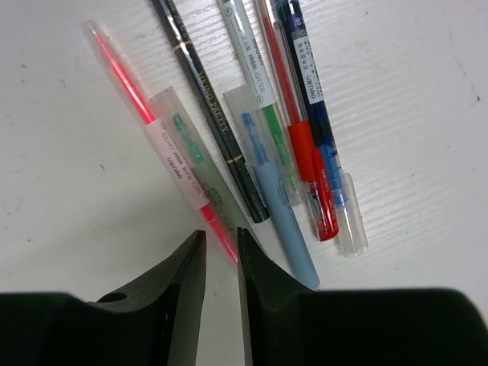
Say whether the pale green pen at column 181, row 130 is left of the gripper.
yep
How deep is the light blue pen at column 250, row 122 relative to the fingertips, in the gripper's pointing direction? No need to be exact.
4 centimeters
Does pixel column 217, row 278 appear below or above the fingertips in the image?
below
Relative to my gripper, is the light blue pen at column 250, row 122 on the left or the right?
right
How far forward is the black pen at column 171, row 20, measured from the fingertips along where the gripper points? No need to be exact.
7 centimeters
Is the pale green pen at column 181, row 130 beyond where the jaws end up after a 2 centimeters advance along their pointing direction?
yep
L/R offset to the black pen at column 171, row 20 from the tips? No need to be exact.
2 centimeters left
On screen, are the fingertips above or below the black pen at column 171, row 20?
below
